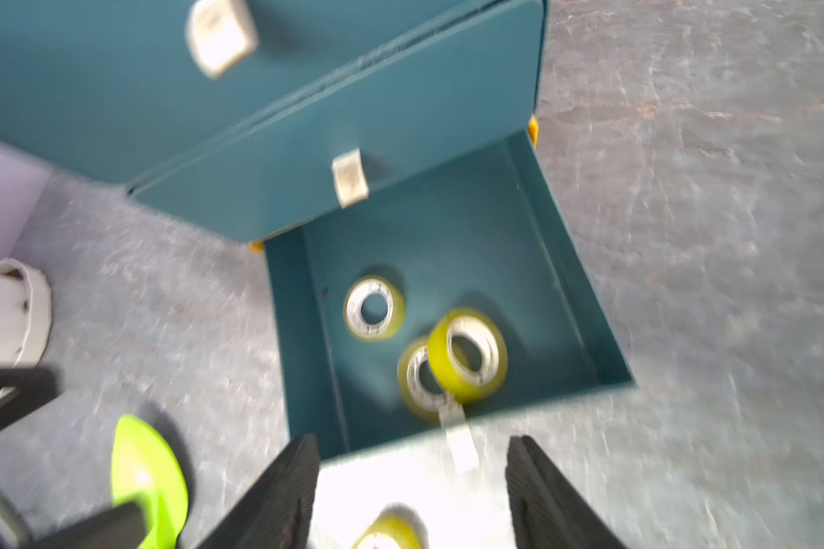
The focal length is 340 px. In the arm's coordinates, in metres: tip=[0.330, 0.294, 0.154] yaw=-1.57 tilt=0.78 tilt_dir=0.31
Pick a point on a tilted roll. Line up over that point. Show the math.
Tilted roll: at (441, 361)
Where the gripper would land: (465, 410)
Offset right in the image ≈ -0.011 m
Offset up in the image ≈ 0.027 m
Image right, in the arm's axes = (cos(yaw), sin(yaw)) = (cos(-1.57), sin(-1.57)) = (0.001, -1.000)
Image up, in the arm's axes = (-sin(yaw), cos(yaw)) = (1.000, 0.001)
Move = offset right * image right + offset up * image up = -0.011 * (0.001, -1.000) + 0.027 * (1.000, 0.001) = (0.027, 0.011) m
Goal = tip + move = (0.330, 0.294) + (0.027, 0.011) = (0.357, 0.305) m
Length of the move = sqrt(0.027^2 + 0.011^2) = 0.029 m
Already lined up (within 0.02 m)? 0.029 >= 0.02, so no
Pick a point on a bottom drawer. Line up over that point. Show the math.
Bottom drawer: at (496, 237)
Where the gripper would land: (465, 410)
Offset right in the image ≈ 0.024 m
Offset up in the image ≈ 0.110 m
Image right, in the arm's axes = (cos(yaw), sin(yaw)) = (cos(-1.57), sin(-1.57)) = (0.001, -1.000)
Image up, in the arm's axes = (-sin(yaw), cos(yaw)) = (1.000, 0.001)
Move = offset right * image right + offset up * image up = 0.024 * (0.001, -1.000) + 0.110 * (1.000, 0.001) = (0.110, -0.024) m
Goal = tip + move = (0.330, 0.294) + (0.110, -0.024) = (0.440, 0.270) m
Length of the move = sqrt(0.110^2 + (-0.024)^2) = 0.113 m
Already lined up (within 0.02 m)? 0.113 >= 0.02, so no
